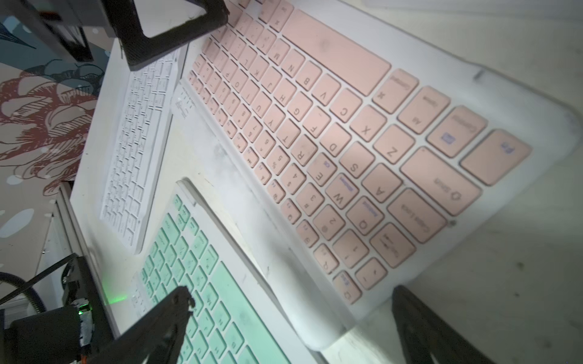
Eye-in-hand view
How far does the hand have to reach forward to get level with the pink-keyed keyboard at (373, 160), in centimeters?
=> It's 4.1 centimeters.
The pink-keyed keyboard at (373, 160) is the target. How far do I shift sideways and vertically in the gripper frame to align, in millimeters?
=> You'd move 44 millimeters to the right and 47 millimeters up.
